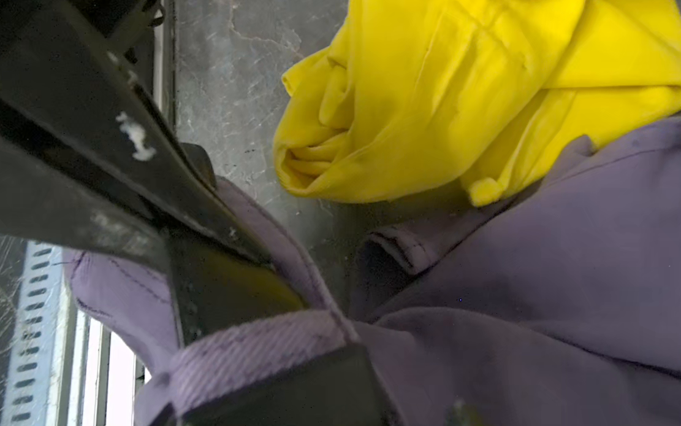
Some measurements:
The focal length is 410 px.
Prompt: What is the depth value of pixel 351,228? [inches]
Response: 12.4

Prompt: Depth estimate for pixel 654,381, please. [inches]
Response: 9.1

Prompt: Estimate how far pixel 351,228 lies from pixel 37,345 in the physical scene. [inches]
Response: 10.4

